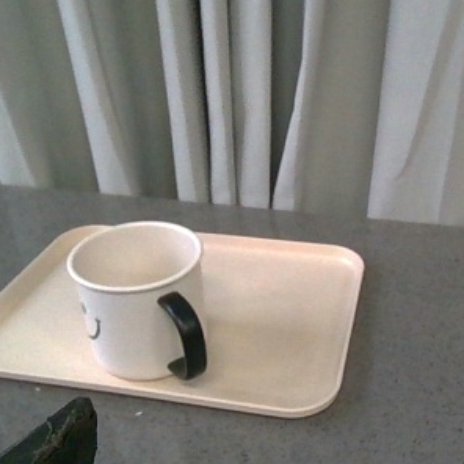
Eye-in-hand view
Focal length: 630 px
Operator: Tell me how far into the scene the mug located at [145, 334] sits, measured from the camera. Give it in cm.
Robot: 42.7 cm
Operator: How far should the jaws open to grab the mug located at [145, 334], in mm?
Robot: 81 mm
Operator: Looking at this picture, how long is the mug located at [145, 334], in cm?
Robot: 11.7 cm
